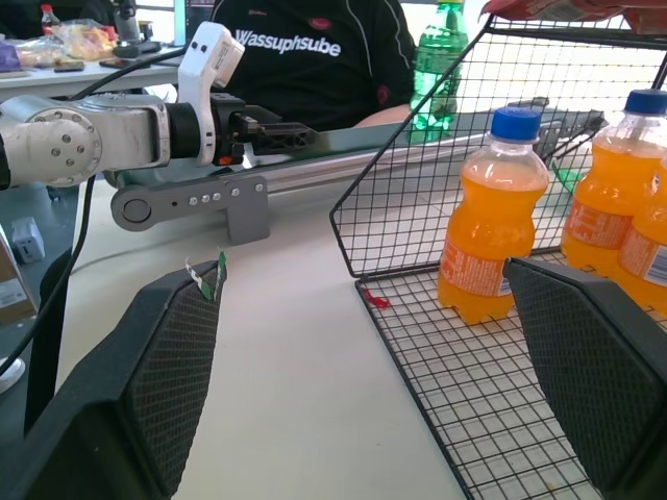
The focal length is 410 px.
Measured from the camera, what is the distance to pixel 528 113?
0.275m

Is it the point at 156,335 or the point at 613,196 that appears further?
the point at 613,196

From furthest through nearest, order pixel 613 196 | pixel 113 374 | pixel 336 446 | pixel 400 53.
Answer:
pixel 400 53, pixel 613 196, pixel 336 446, pixel 113 374

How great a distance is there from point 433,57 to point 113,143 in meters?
0.459

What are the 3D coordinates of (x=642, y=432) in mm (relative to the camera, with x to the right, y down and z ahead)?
(47, 27, 60)

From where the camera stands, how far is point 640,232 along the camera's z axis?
12.31 inches

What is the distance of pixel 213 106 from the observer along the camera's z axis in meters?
0.386

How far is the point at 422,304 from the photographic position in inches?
14.37

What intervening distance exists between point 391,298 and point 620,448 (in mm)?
310

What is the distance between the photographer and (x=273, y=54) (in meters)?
0.819

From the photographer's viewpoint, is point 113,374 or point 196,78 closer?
point 113,374

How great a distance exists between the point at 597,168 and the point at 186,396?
0.382m

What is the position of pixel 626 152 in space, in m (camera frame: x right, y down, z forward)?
(0.238, -0.078, 0.324)

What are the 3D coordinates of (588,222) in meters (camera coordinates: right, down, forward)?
(0.225, -0.024, 0.353)

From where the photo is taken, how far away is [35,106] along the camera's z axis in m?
0.289

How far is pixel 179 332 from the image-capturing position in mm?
74

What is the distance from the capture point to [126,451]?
0.061 metres

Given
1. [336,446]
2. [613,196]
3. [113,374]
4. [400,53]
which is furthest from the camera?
[400,53]

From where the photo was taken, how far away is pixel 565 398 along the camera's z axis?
0.077 meters

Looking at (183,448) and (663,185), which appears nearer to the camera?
(183,448)

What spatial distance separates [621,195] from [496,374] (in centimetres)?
18.1

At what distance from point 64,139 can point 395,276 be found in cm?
29.6

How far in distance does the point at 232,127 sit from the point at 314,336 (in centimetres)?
21.5
